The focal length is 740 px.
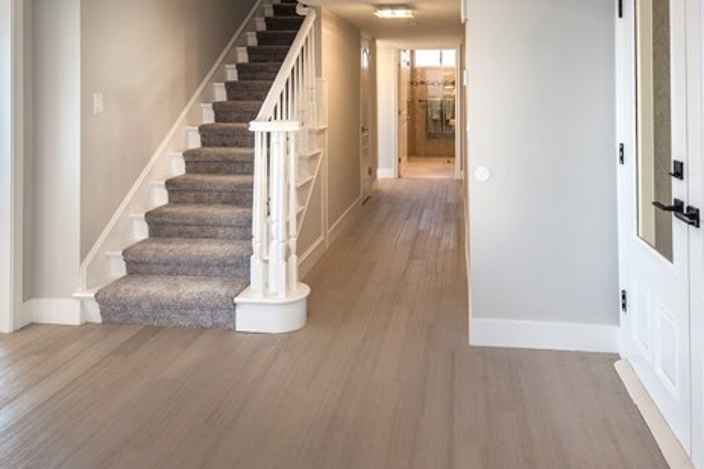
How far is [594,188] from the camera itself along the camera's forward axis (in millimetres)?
3998

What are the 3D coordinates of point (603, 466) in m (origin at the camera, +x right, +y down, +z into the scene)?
(0.91, 0.84, 2.67)

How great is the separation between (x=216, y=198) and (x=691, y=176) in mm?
3702

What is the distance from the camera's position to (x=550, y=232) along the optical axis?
13.3ft

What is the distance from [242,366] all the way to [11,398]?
1.09m

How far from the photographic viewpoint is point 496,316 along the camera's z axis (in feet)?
13.7

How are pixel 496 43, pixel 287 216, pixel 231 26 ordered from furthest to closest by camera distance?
pixel 231 26
pixel 287 216
pixel 496 43

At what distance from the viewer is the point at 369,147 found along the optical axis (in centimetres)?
1026

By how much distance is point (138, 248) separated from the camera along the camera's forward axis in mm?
5011

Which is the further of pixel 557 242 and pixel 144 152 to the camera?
pixel 144 152

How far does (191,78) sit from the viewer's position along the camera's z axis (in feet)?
20.8

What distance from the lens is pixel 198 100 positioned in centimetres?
648

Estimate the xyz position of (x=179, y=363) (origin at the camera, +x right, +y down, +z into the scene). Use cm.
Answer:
(-90, 68, 385)

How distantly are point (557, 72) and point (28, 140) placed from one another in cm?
309

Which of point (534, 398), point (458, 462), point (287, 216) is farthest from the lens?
point (287, 216)

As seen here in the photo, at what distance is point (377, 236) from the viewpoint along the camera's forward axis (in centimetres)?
765

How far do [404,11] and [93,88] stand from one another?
2966 mm

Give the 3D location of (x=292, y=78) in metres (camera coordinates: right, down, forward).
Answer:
(-0.46, -1.19, 5.65)

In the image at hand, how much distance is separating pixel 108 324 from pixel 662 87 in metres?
3.37

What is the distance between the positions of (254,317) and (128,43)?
212 cm

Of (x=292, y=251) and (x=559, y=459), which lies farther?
(x=292, y=251)

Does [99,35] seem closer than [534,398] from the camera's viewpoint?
No

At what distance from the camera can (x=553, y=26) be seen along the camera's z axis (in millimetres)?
3957
